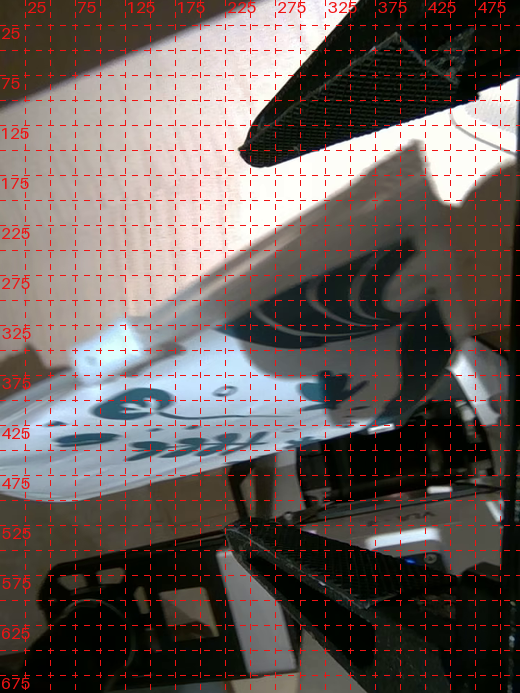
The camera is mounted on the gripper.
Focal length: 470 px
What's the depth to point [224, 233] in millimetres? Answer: About 286mm.
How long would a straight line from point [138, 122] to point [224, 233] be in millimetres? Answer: About 85mm.
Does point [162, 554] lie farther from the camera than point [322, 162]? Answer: Yes.
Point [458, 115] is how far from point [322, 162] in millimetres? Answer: About 74mm.
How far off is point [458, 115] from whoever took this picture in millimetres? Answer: About 252mm.
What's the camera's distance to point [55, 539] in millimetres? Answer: About 1266mm.
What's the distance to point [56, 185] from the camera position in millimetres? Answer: About 303mm.
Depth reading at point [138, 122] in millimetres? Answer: About 289mm.
